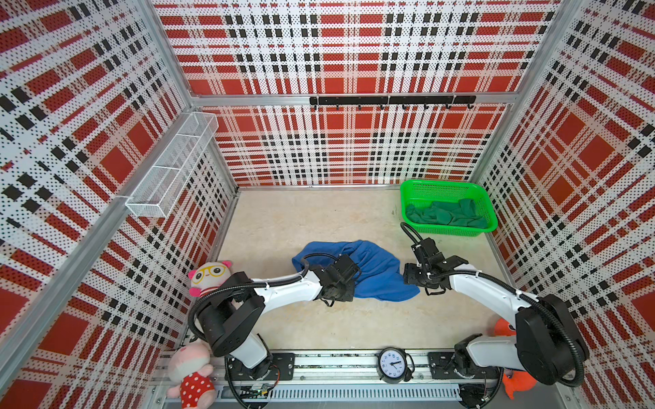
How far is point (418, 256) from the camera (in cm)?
72.2
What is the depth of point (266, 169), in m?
1.21
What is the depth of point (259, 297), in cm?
46.8
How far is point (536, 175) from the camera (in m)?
0.86
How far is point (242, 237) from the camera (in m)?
1.06
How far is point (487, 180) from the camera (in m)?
1.15
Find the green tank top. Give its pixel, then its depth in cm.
(462, 213), 110.9 cm
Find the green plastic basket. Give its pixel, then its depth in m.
(453, 208), 1.120 m
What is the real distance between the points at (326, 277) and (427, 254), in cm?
28.7
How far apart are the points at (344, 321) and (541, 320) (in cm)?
56.4
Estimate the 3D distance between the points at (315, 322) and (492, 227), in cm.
75.4
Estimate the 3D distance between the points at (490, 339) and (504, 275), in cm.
45.6
